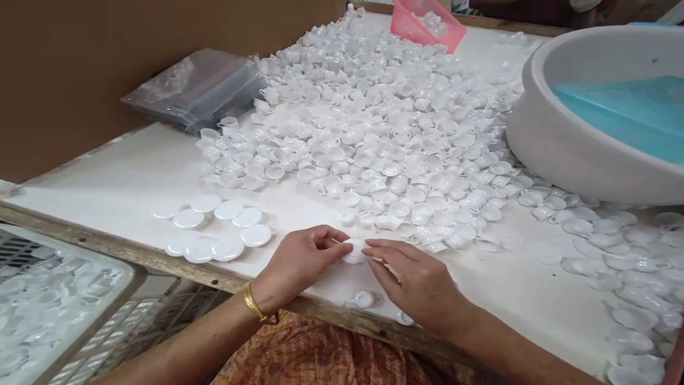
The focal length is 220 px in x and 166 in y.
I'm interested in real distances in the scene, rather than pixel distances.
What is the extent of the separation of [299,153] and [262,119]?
0.147 meters

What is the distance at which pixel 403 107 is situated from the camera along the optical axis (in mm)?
435

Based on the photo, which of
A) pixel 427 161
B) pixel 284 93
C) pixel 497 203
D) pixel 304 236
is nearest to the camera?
pixel 304 236

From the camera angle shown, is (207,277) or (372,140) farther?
(372,140)

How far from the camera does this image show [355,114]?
0.450 meters

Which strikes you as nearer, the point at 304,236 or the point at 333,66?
the point at 304,236

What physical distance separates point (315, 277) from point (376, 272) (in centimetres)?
7.2

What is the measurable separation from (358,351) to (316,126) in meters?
0.455

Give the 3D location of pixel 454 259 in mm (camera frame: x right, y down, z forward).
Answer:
(161, 127, 302)

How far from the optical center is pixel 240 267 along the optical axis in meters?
0.290

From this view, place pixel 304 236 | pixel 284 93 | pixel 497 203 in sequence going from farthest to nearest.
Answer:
1. pixel 284 93
2. pixel 497 203
3. pixel 304 236

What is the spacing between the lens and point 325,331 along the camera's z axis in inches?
11.78

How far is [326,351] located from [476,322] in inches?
7.73

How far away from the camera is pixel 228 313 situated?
0.182 meters

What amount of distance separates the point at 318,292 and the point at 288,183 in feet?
0.716

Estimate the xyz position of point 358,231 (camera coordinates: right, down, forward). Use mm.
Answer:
(25, 77, 323)

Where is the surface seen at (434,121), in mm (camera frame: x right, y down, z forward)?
(173, -176, 408)

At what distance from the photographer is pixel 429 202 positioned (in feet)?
1.077

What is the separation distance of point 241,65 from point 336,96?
0.185 metres

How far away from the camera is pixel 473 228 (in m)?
0.306

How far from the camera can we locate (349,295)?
26.7cm

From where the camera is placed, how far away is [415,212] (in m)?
0.320
